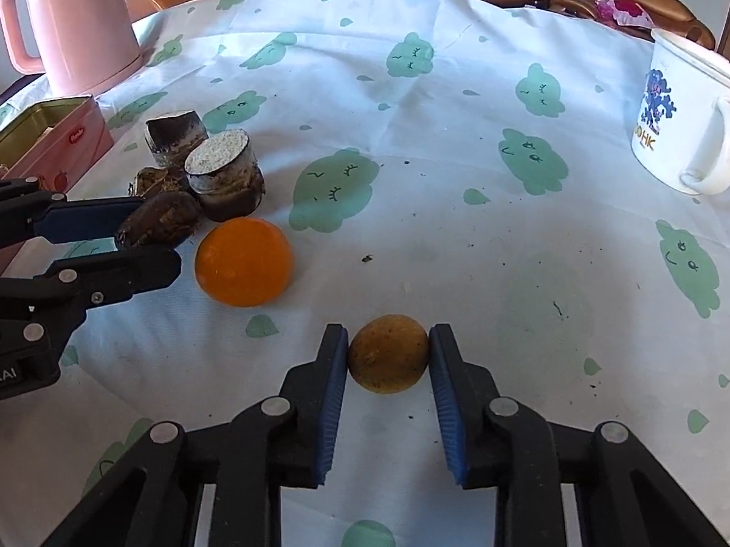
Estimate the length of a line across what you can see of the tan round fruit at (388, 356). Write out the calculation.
Actual size ≈ 2.5 cm
Edge pixels: (388, 314), (388, 393)
Size in pixels = 393 - 314 = 79 px
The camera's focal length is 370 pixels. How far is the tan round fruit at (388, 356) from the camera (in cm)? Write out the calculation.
Distance = focal length * actual size / size in pixels = 370 * 2.5 / 79 = 11.7 cm
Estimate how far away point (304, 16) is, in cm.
34.6
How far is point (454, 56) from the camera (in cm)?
31.1
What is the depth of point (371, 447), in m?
0.110
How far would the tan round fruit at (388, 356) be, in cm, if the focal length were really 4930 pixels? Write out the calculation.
Distance = focal length * actual size / size in pixels = 4930 * 2.5 / 79 = 156.0 cm
